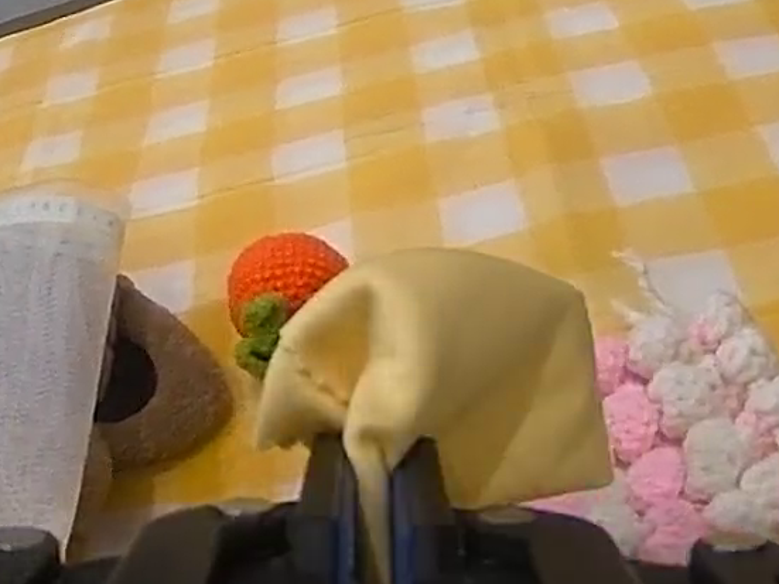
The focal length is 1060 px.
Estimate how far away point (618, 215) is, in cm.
36.1
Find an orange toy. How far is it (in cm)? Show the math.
Position in the image: (279, 269)
Opposite edges: (238, 330), (312, 235)
Size in the image = √((312 − 238)² + (330 − 235)²) = 120 px
True size ≈ 4.0 cm
Depth = focal length × true size / size in the image = 1060 × 4.0 / 120 = 35.3 cm
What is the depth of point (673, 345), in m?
0.268
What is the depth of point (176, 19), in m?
0.545
